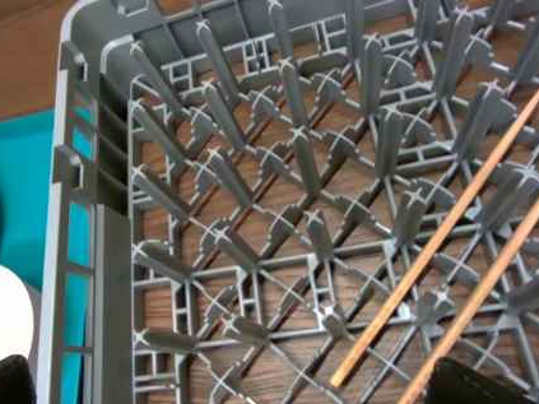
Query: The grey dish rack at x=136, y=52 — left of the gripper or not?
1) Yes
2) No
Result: 1
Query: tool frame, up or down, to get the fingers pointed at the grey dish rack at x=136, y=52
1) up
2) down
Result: 1
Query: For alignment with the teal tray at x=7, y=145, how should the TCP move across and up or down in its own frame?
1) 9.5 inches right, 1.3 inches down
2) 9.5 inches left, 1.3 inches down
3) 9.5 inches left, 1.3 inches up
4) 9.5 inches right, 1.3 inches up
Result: 2
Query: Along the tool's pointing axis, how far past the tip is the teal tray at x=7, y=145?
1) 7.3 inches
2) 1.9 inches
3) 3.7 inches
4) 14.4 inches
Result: 4
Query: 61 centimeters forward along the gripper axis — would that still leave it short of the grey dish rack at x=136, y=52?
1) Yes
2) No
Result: 2
